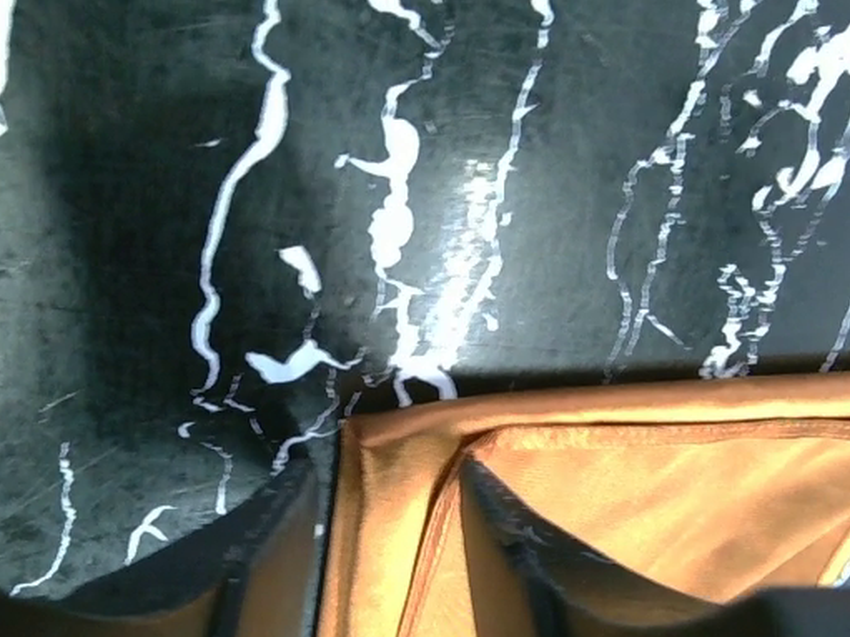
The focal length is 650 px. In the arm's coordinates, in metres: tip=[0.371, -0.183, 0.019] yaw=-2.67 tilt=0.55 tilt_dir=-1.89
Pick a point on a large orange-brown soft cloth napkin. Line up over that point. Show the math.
Large orange-brown soft cloth napkin: at (726, 489)
Spot straight below the gripper: (385, 476)
Offset right in the picture ≈ 0.125 m
Offset up in the picture ≈ -0.041 m
Picture right, in the arm's axes = (cos(yaw), sin(yaw)) = (cos(-2.67), sin(-2.67)) = (-0.891, -0.454)
Picture up, in the arm's axes = (-sin(yaw), cos(yaw)) = (0.454, -0.891)
Move = offset right · picture right + offset up · picture up = 0.125 · (-0.891, -0.454) + (-0.041) · (0.454, -0.891) = (-0.130, -0.020) m
New position = tip + move = (0.371, -0.183) + (-0.130, -0.020) = (0.241, -0.203) m
Distance to move = √((-0.130)² + (-0.020)²) = 0.132 m
Lined up before moving (within 0.02 m)? 0.132 ≥ 0.02, so no
